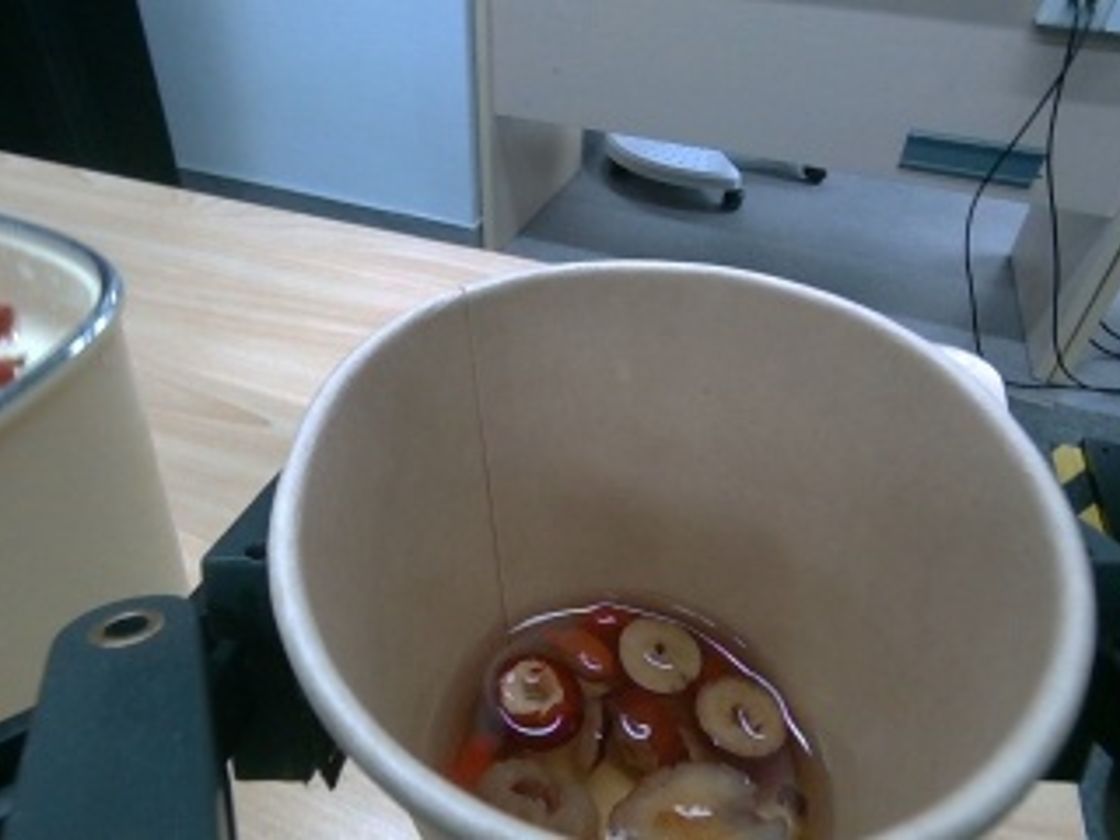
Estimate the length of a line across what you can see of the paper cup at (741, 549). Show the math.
True size ≈ 7.1 cm
Opposite edges: (271, 553), (1079, 547)
Size in pixels = √((1079 − 271)² + (553 − 547)²) = 808 px
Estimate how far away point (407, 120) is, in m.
1.584
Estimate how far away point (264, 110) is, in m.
1.684
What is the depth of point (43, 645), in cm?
16.3
